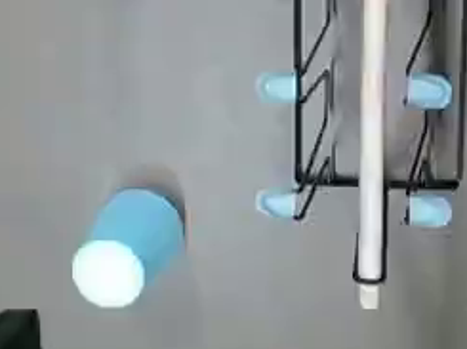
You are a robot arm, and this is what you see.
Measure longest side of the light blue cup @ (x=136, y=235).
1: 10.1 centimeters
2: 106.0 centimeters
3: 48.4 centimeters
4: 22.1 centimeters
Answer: 1: 10.1 centimeters
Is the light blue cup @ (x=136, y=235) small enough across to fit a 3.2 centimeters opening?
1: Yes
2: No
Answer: 2: No
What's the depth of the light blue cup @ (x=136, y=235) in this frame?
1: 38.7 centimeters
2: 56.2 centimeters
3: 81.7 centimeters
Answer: 2: 56.2 centimeters
